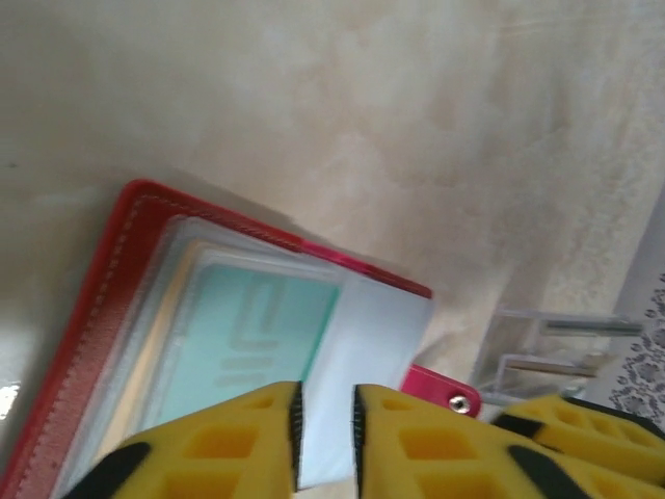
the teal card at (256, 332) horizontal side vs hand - Left
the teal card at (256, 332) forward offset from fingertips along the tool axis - 3.3 centimetres
